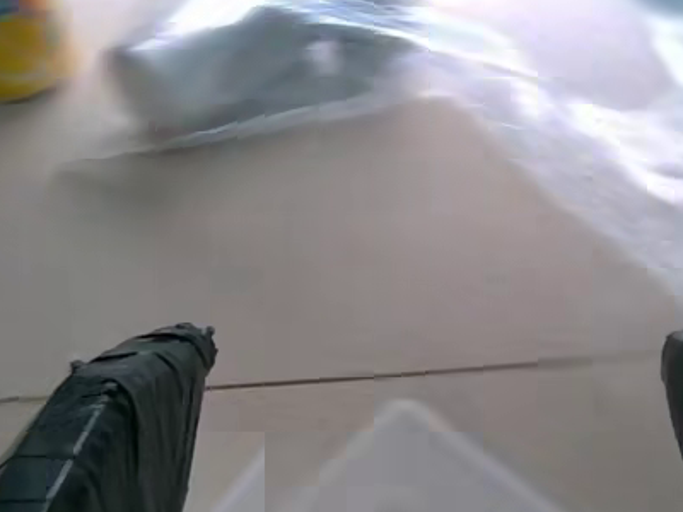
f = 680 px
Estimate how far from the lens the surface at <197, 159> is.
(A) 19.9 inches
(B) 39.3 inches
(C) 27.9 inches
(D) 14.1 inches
(D) 14.1 inches
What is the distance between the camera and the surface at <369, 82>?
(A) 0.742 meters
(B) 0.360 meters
(B) 0.360 meters
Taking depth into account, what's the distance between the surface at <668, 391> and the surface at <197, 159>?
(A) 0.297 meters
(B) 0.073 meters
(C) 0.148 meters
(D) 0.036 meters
(A) 0.297 meters
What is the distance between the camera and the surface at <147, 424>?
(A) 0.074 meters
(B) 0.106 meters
(A) 0.074 meters
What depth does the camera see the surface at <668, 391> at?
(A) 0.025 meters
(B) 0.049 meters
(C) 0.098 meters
(C) 0.098 meters
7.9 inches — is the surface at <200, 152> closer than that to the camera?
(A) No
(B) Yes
(A) No
